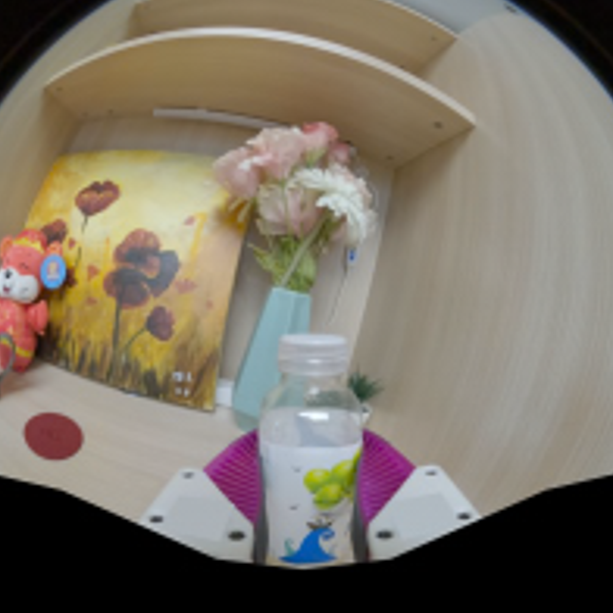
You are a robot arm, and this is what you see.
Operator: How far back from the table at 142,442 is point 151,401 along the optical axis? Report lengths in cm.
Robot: 9.7 centimeters
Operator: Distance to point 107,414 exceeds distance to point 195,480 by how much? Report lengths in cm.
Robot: 18.0 centimeters
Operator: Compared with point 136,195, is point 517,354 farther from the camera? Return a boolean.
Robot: false
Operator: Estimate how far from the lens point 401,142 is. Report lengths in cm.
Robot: 38.2 centimeters
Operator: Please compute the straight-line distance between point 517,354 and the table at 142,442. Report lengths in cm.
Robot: 39.9 centimeters
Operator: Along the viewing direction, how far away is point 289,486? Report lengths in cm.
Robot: 10.3 centimeters
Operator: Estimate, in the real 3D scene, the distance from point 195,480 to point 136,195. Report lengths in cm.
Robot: 44.0 centimeters
